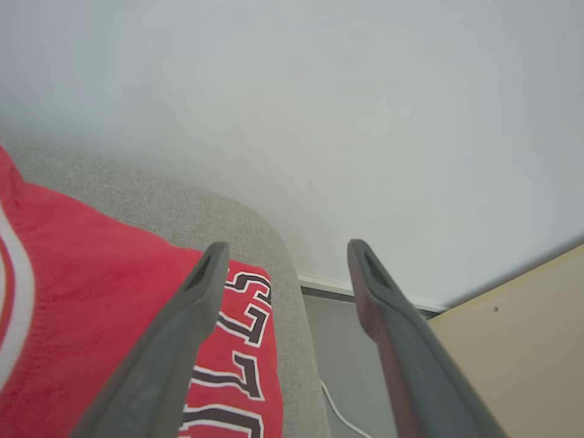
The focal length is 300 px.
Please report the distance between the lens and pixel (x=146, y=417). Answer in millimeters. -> 53 millimeters
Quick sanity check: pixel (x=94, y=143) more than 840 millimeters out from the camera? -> No
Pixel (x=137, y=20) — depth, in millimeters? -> 267 millimeters
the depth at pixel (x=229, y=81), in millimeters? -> 313 millimeters
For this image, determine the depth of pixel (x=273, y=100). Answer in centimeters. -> 33.2 centimeters
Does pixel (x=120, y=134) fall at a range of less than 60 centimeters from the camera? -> Yes
